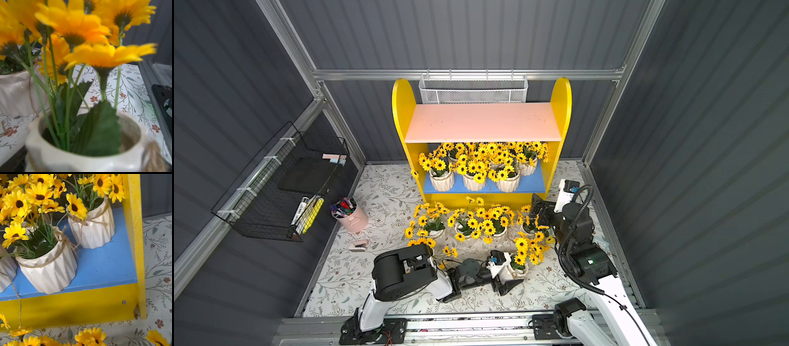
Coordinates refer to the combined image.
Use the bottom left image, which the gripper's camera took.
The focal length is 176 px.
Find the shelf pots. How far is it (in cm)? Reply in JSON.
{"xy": [50, 271], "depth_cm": 28.0}
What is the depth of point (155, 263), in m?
0.477
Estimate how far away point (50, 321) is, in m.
0.434
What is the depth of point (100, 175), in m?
0.258
